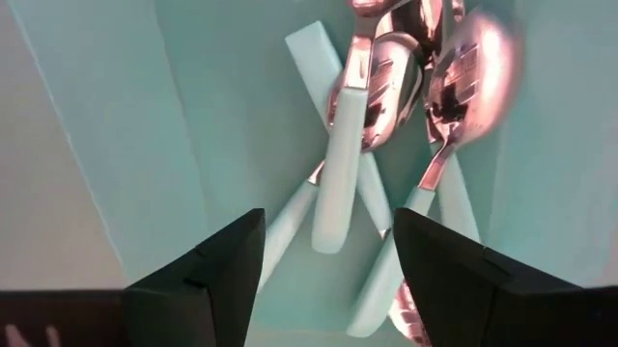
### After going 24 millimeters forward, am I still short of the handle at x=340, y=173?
Yes

